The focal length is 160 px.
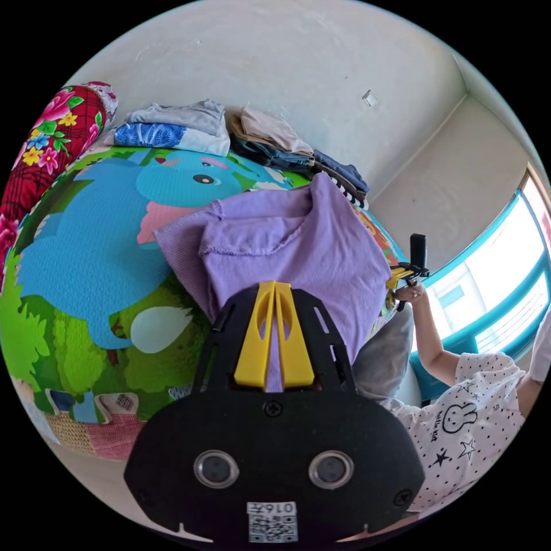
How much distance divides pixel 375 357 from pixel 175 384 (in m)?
0.713

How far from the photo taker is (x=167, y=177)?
0.302 m

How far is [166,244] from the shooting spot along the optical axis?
15.9 cm

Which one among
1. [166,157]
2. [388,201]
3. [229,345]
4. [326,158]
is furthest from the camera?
[388,201]

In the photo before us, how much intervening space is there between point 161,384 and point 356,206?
1.278m

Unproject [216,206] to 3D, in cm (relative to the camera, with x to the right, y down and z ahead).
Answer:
(-8.2, -10.2, 19.7)

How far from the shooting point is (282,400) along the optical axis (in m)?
0.048

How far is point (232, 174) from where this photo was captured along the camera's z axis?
0.451m

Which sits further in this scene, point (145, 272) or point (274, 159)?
point (274, 159)

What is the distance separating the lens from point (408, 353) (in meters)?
0.541

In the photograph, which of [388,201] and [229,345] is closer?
[229,345]

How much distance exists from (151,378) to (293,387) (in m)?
0.171

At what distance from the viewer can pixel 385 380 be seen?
0.498 meters

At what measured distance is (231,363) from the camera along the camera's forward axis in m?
0.066

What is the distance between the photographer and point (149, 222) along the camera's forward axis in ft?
0.707

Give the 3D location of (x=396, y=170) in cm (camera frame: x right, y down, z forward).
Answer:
(160.1, -147.3, 148.9)

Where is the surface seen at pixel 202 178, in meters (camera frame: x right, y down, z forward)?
(-0.204, -0.281, 0.362)

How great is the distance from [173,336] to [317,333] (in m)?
0.170

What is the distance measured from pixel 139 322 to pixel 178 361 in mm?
67

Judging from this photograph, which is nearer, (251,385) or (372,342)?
(251,385)

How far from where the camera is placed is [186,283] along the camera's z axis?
0.168 m

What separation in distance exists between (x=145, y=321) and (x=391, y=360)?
31.34 inches

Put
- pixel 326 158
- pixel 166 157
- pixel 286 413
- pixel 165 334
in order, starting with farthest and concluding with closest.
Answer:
pixel 326 158, pixel 166 157, pixel 165 334, pixel 286 413
